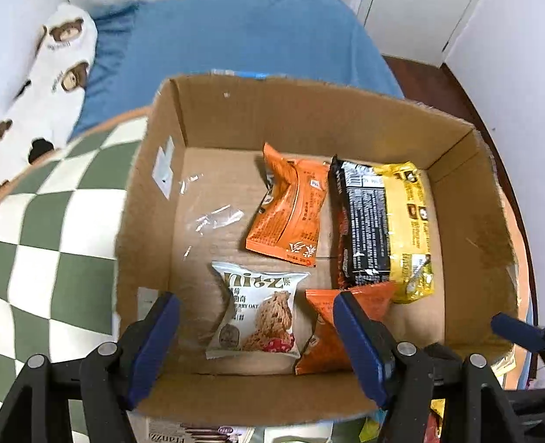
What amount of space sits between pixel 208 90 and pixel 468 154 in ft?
0.965

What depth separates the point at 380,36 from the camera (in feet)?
4.821

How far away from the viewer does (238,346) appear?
0.677ft

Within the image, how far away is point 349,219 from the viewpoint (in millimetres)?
255

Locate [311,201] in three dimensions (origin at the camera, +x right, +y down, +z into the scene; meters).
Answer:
(0.037, -0.019, 0.255)

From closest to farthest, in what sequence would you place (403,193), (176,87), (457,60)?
(176,87), (403,193), (457,60)

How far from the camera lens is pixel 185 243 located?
253 millimetres

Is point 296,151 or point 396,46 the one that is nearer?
point 296,151

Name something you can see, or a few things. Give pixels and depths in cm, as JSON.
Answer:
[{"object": "open cardboard box", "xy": [165, 172], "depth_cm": 22.2}, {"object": "bear-print pillow", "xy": [52, 72], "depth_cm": 66.4}, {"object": "white cookie packet", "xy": [257, 316], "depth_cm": 20.3}, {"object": "blue bed", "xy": [235, 37], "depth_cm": 87.3}]

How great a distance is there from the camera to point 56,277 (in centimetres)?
20.9

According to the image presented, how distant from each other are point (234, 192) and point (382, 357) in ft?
0.752

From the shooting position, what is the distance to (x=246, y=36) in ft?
2.875

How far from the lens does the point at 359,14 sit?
51.11 inches

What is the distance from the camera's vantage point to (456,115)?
1.506 m

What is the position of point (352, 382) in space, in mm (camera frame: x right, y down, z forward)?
(70, 135, 189)

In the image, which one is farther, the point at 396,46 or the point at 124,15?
the point at 396,46

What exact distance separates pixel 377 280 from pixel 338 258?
4.6 cm

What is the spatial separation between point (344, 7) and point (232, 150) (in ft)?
4.470
